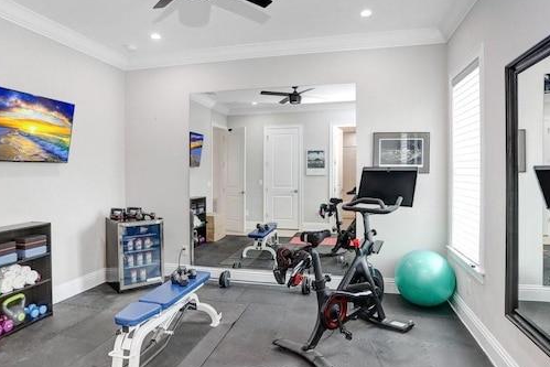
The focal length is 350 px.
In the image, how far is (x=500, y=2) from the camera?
2.56m

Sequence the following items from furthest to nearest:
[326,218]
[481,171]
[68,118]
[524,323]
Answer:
[326,218] > [68,118] > [481,171] > [524,323]

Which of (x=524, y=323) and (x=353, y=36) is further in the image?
(x=353, y=36)

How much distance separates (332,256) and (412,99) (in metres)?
2.24

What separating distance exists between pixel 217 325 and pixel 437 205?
9.11ft

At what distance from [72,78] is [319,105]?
10.4 ft

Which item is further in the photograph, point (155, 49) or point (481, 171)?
point (155, 49)

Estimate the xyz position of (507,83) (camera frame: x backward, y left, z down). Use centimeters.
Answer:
(-247, -165, -72)

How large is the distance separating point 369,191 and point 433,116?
1241 millimetres

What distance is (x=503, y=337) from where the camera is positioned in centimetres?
266

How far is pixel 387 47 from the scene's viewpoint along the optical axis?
13.8 feet

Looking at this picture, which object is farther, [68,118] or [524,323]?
[68,118]

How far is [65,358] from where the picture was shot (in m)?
2.87

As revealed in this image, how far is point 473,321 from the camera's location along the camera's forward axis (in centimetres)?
325

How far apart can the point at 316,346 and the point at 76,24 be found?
417 centimetres

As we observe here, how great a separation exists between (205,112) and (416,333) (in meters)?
3.72

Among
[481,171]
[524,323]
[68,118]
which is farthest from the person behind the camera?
[68,118]

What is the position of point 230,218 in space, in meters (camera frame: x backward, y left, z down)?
(-5.19, 0.66, 0.51)

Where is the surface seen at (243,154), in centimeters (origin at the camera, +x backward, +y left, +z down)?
(-516, 48, -43)

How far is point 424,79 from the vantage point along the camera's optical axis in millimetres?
4106

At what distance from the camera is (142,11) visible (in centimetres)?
352

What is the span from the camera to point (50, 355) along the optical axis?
292 centimetres

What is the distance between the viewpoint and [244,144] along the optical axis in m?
5.16
